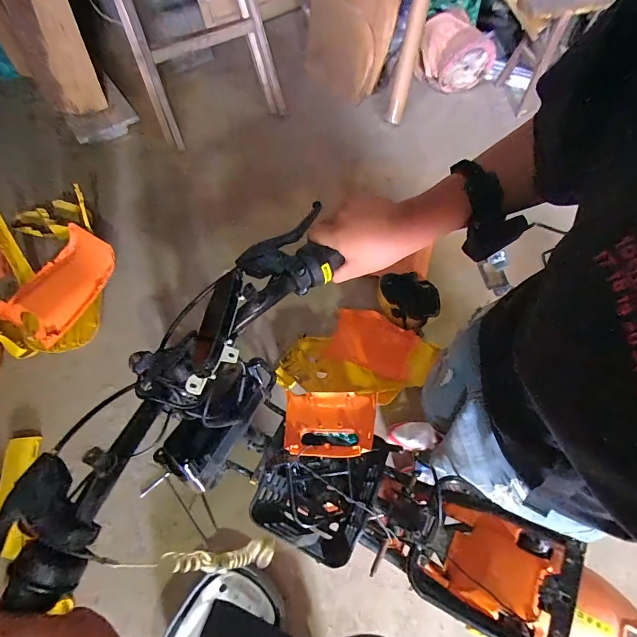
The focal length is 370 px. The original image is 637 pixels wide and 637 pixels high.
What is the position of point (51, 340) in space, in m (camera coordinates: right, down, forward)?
(-1.069, 0.088, 1.475)

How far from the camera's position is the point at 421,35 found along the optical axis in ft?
6.505

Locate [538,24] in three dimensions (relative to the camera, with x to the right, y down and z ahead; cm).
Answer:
(109.0, -145.5, 186.2)

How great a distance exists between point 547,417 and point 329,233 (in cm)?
29.1

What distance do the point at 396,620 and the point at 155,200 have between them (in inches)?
73.59

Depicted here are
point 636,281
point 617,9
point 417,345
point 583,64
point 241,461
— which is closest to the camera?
point 636,281

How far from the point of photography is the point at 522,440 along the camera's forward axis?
1.605ft

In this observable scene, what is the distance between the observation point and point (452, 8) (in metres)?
2.051

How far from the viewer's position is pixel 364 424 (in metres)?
0.901

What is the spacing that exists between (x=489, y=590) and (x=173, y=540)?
922mm

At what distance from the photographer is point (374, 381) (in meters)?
1.310

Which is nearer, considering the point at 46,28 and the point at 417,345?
the point at 417,345

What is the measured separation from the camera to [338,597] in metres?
1.127

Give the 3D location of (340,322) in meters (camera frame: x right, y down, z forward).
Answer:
(0.083, 0.015, 1.379)

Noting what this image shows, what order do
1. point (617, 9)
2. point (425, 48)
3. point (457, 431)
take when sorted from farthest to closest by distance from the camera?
point (425, 48) > point (457, 431) > point (617, 9)

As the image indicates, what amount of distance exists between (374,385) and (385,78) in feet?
6.304

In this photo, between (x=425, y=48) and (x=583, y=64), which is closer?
(x=583, y=64)

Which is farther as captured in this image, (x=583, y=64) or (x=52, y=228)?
(x=52, y=228)

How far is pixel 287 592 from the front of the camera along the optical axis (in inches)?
44.34

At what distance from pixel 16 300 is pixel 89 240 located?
36.5 centimetres

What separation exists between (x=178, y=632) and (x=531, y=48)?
288.0 cm

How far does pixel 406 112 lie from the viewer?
7.049 feet

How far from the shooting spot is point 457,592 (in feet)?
2.756
